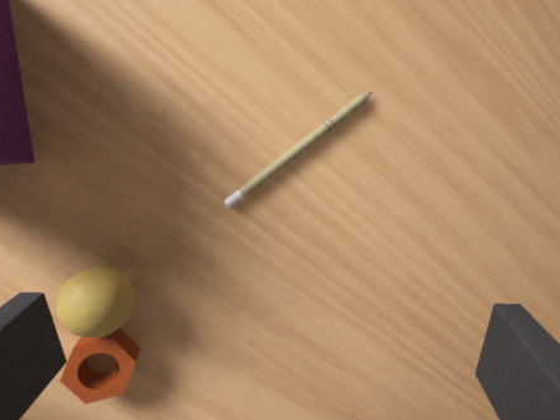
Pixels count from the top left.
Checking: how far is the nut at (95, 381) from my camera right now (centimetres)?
23.7 centimetres
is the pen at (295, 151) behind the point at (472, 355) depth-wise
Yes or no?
no
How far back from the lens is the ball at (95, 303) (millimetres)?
205 millimetres
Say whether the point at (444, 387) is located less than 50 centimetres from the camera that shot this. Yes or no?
yes
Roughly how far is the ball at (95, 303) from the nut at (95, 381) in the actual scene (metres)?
0.070 metres
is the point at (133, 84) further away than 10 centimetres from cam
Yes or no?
yes
